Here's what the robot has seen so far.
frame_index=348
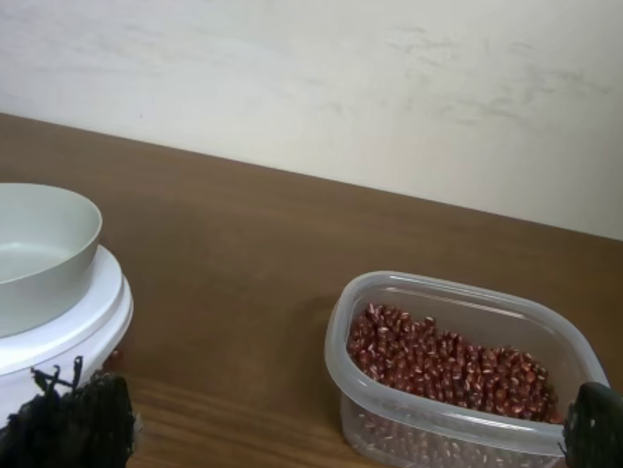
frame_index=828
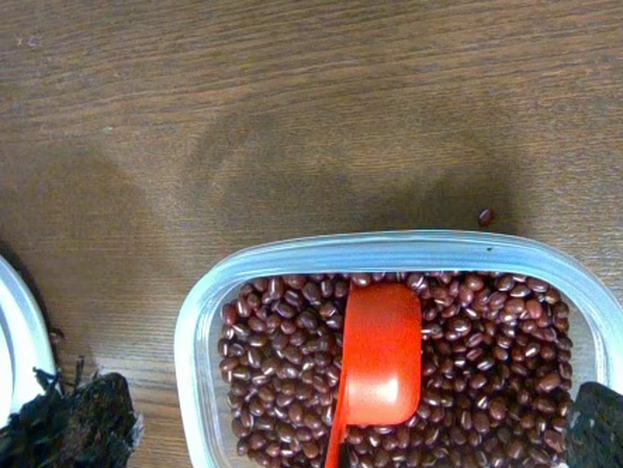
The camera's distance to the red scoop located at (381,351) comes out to 15.3 cm.
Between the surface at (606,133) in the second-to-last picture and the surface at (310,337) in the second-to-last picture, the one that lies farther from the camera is the surface at (606,133) in the second-to-last picture.
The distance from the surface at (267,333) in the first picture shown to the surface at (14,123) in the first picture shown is 53.2 cm.
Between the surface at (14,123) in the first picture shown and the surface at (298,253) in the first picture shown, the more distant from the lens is the surface at (14,123) in the first picture shown.
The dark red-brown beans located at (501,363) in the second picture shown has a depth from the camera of 17.1 cm.
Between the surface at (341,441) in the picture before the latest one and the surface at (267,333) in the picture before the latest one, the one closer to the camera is the surface at (341,441) in the picture before the latest one.
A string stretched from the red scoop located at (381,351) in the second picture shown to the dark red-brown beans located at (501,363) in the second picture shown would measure 5.4 cm.
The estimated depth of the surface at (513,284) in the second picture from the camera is 16.3 cm.
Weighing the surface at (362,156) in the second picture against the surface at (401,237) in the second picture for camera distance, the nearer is the surface at (401,237) in the second picture.
